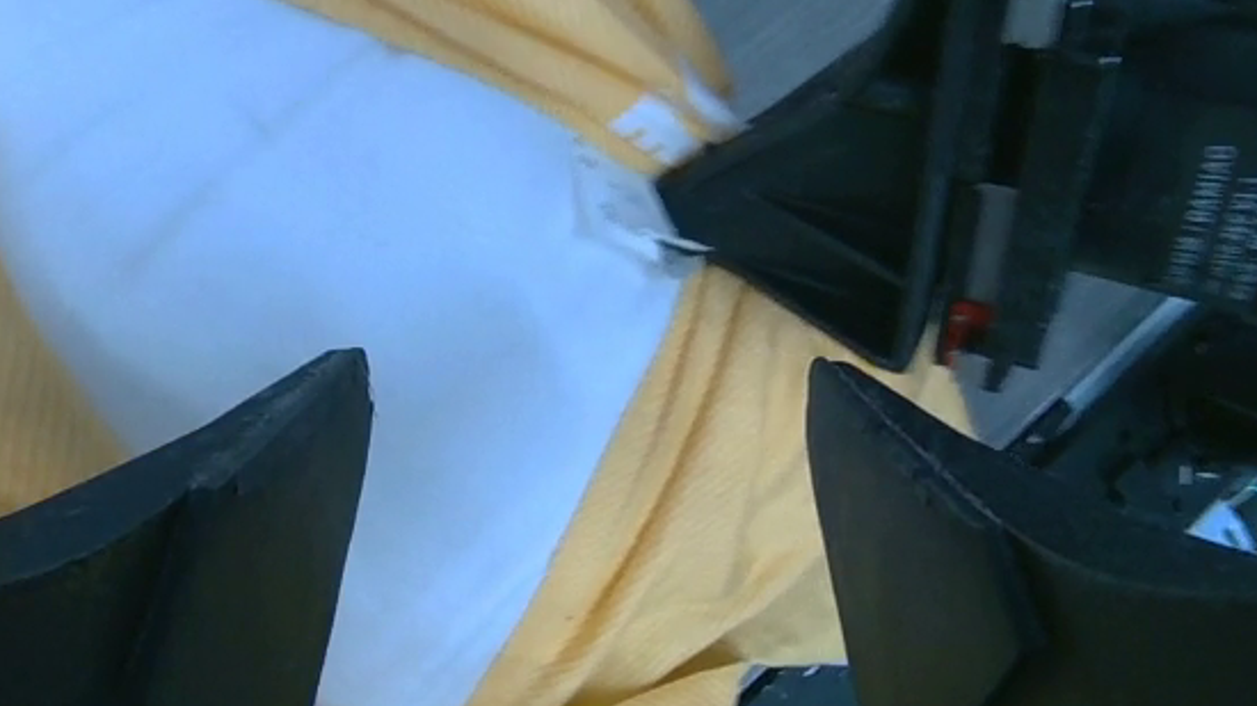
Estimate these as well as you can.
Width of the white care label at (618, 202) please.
1.9 centimetres.
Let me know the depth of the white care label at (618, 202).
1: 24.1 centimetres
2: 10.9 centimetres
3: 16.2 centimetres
1: 24.1 centimetres
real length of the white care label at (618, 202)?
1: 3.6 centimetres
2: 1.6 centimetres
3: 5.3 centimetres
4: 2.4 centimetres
1: 3.6 centimetres
